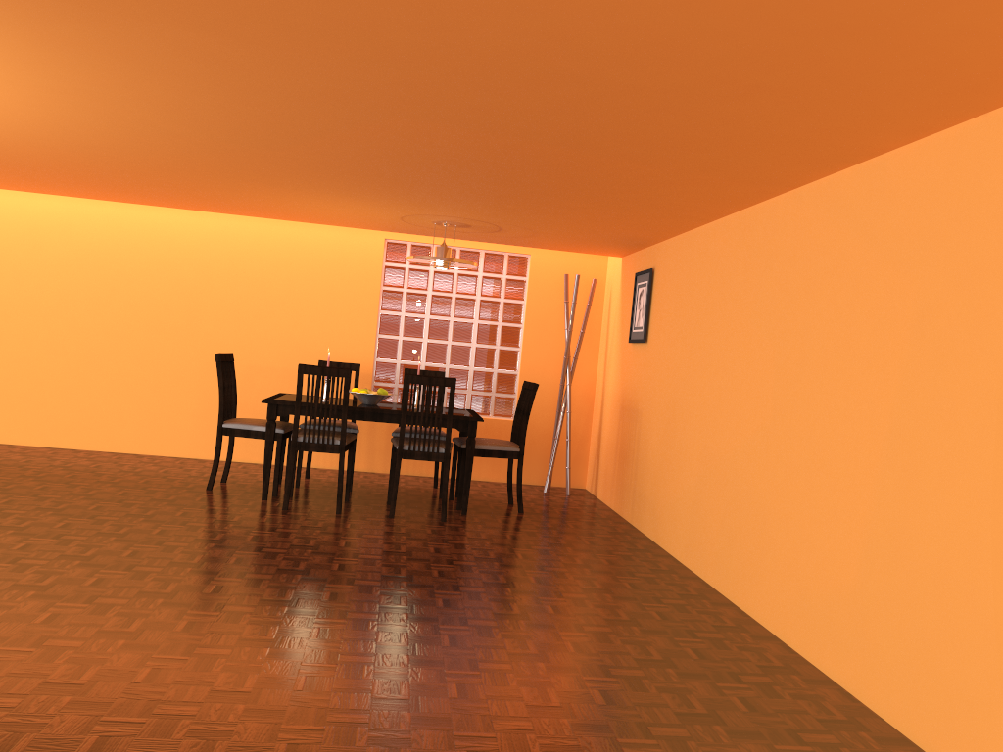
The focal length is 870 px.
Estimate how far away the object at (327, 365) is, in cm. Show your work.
Edges: (327, 347), (323, 398)
Actual span ~ 30.4 cm
Apparent span = sqrt((327 - 323)**2 + (398 - 347)**2) = 51 px
Distance = focal length * actual span / apparent span = 870 * 30.4 / 51 = 518.6 cm
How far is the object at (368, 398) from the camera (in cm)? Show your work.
Edges: (350, 391), (386, 399)
Actual span ~ 22.9 cm
Apparent span = sqrt((386 - 350)**2 + (399 - 391)**2) = 37 px
Distance = focal length * actual span / apparent span = 870 * 22.9 / 37 = 538.5 cm
